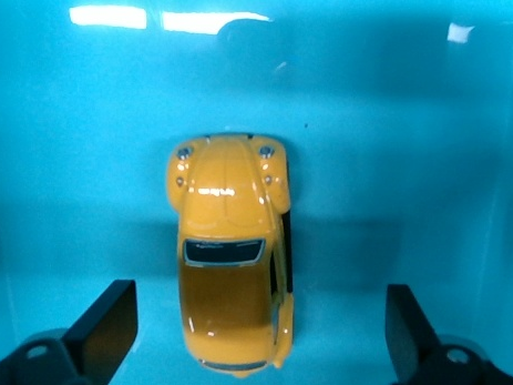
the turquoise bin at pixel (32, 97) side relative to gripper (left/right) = Left
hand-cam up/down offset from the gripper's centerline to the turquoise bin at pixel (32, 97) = 0.082 m up
